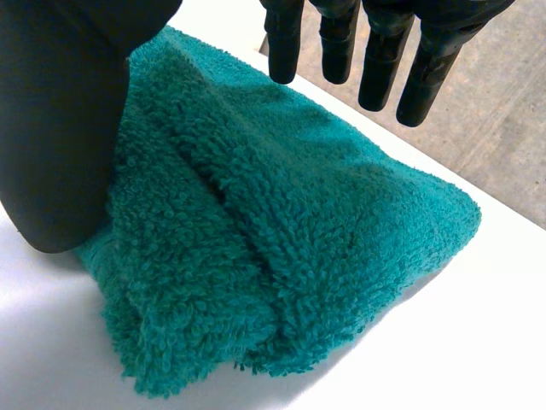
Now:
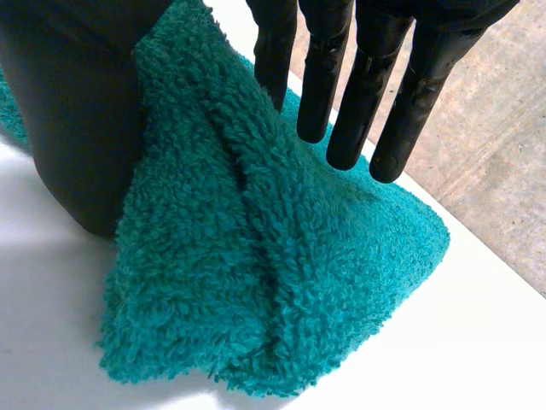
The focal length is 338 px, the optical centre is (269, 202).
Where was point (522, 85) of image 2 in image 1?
[525, 46]
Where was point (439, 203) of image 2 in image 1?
[459, 176]
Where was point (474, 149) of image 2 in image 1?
[486, 116]
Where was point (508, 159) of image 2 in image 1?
[521, 120]
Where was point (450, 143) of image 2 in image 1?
[460, 114]
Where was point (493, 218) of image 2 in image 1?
[515, 181]
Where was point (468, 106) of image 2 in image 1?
[473, 75]
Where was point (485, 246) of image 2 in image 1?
[512, 210]
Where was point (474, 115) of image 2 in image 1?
[481, 83]
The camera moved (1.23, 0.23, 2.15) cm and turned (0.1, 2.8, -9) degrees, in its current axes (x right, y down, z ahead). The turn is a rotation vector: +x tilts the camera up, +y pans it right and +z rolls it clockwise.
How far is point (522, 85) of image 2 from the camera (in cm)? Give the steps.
Match in image 1: (525, 46)
Lens distortion: small
Without the rotation = (525, 46) rotated by (-0.1, -2.8, 9) degrees = (520, 91)
Disparity in y = 91 - 85 = 6 px, too small to triangulate
Depth ~ 53.9 cm
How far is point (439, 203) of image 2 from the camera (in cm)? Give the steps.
Match in image 1: (459, 176)
Lens distortion: small
Without the rotation = (459, 176) rotated by (-0.1, -2.8, 9) degrees = (439, 205)
Disparity in y = 205 - 203 = 2 px, too small to triangulate
Depth ~ 61.1 cm
